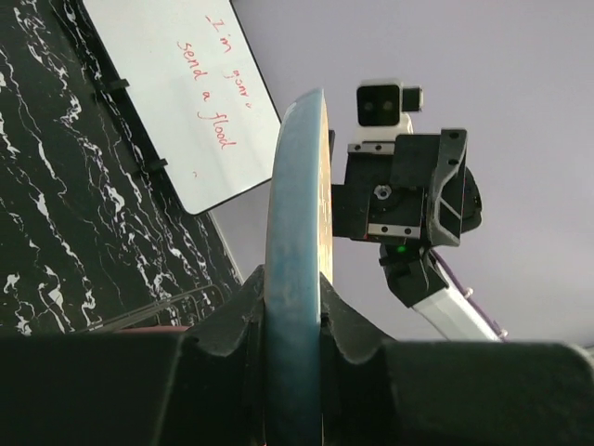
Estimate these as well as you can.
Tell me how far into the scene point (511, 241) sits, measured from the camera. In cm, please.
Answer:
79.1
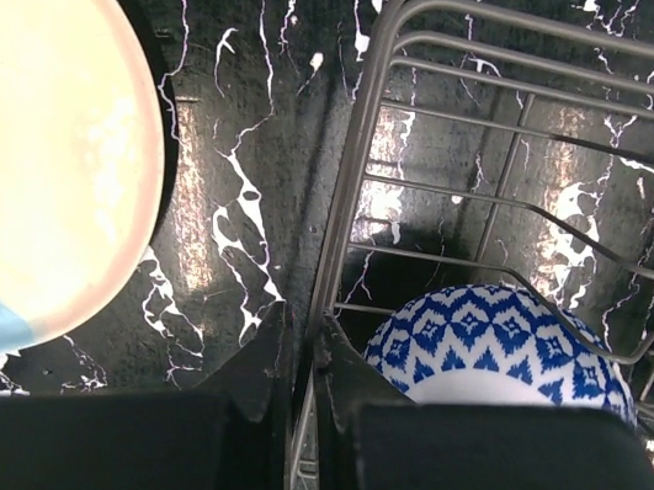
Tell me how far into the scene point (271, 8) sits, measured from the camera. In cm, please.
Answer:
19.6
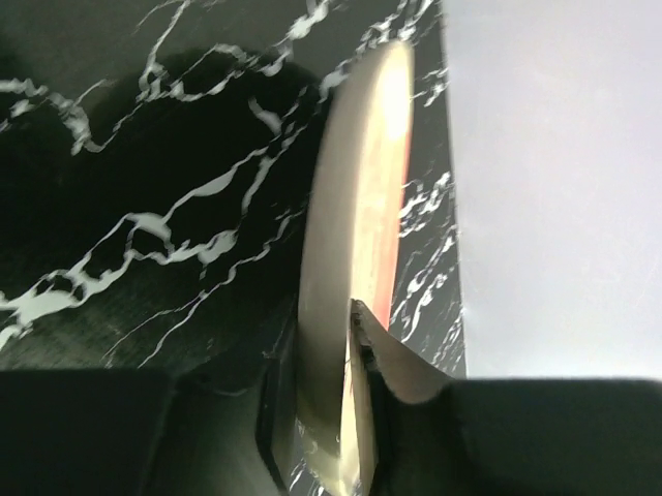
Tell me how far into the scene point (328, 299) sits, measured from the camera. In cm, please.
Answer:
11.1
